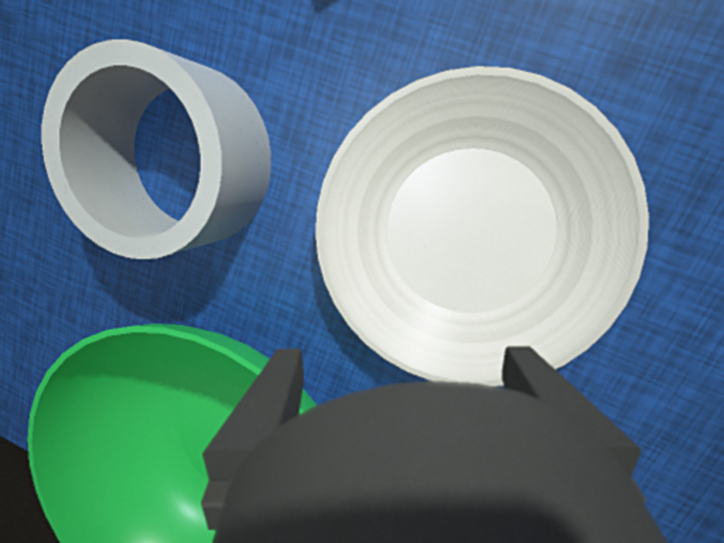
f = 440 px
Query: Is the bowl near (135, 431) nearer to the point the photo was taken from than the plate near (481, 224)? Write 1 for yes and 0 for no.
Result: 0
Query: Now find how far the plate near (481, 224) is from the bowl near (135, 431).
Result: 0.250 meters.
Query: Compute the depth of the surface at (238, 205) in camera coordinates.
Result: 0.216 meters.
Query: At what distance from the camera does the surface at (679, 105) appear?
Result: 0.184 meters.
Query: depth from camera for the surface at (218, 41)
Result: 0.227 meters.
Query: Measure the straight-line distance from the surface at (549, 44) to the surface at (659, 447).
Result: 0.198 meters.
